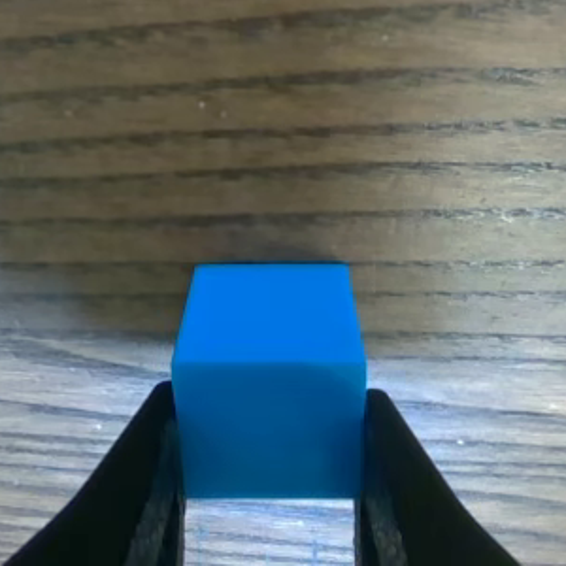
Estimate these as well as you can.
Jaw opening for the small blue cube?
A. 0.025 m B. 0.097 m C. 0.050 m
A.
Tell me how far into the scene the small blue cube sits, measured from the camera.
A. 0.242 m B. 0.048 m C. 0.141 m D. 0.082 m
D.
